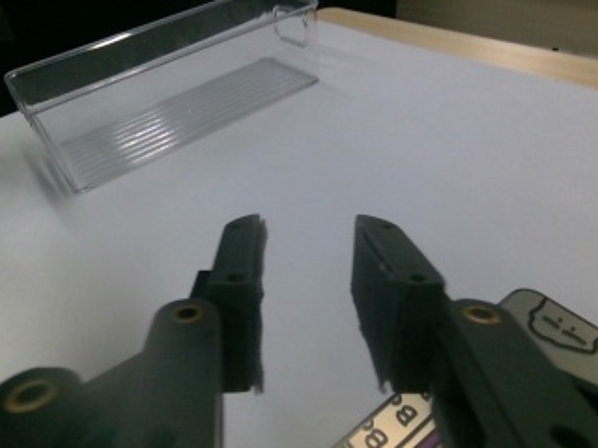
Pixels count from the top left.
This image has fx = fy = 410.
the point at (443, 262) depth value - 22.5 centimetres
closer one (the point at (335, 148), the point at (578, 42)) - the point at (335, 148)
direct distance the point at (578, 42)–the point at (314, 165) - 140.9 centimetres
